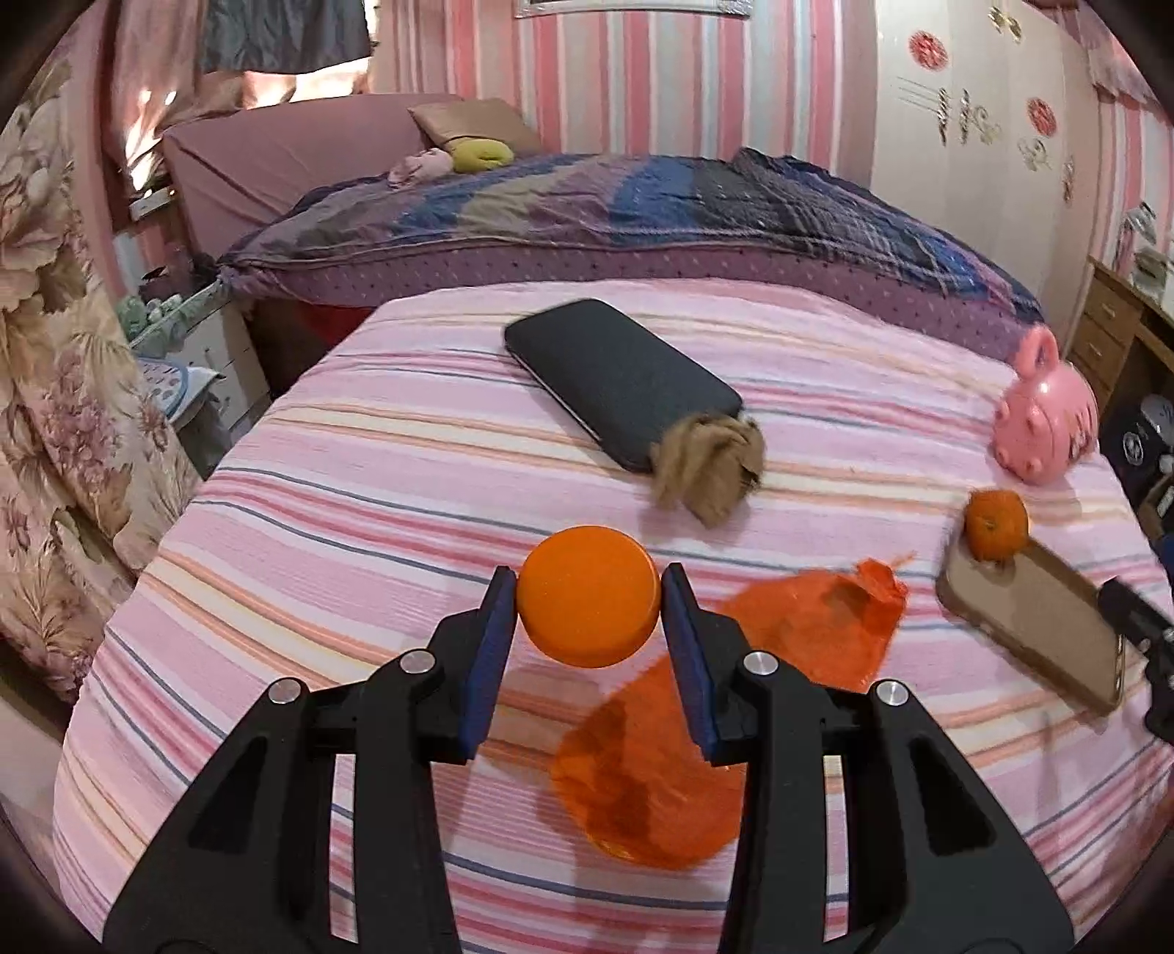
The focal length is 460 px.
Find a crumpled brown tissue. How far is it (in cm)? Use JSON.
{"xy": [708, 462], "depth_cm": 18.0}
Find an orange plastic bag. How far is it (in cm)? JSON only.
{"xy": [654, 767], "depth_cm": 11.6}
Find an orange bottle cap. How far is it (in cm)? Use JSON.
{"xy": [587, 605], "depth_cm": 11.2}
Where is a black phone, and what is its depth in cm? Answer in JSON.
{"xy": [616, 381], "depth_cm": 24.6}
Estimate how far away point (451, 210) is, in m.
0.817
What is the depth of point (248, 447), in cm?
23.3
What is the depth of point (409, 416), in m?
0.249
